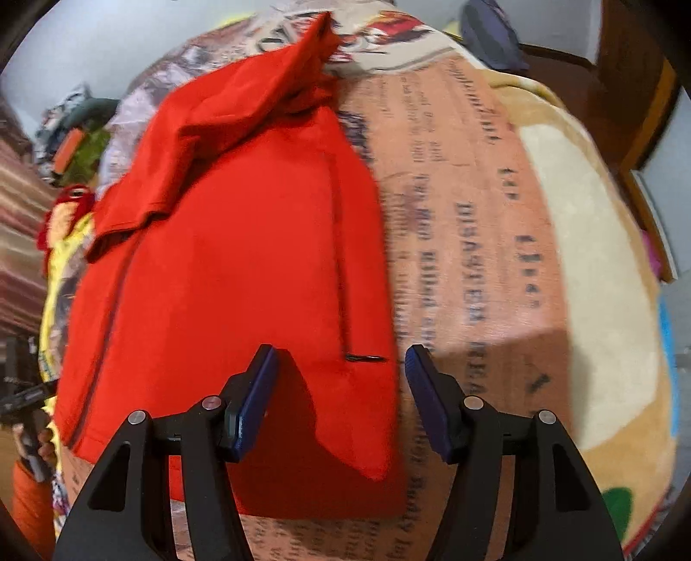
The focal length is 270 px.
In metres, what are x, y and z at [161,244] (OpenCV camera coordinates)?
(-0.128, -0.030, 0.160)

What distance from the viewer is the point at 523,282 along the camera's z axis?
9.9cm

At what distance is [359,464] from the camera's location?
9.5 cm

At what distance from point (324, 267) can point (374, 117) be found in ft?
0.46

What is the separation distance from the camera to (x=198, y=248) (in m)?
0.15

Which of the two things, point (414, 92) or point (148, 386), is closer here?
point (148, 386)

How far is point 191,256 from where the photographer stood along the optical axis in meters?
0.14

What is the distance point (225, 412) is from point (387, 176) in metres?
0.16

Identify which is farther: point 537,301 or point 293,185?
point 293,185

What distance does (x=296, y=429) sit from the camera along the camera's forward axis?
10.1cm

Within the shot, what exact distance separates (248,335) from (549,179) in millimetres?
182

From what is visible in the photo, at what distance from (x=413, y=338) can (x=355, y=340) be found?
2.7 centimetres

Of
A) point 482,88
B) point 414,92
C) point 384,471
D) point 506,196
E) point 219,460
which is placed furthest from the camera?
point 414,92

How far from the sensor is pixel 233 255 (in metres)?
0.14

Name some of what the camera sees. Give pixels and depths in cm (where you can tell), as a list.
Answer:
- bedspread (467, 225): 12.1 cm
- beige blanket (595, 268)

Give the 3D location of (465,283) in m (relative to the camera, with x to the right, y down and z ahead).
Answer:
(0.060, -0.001, 0.114)

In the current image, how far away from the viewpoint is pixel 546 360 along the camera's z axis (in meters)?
0.08

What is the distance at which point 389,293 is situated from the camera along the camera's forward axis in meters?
0.13
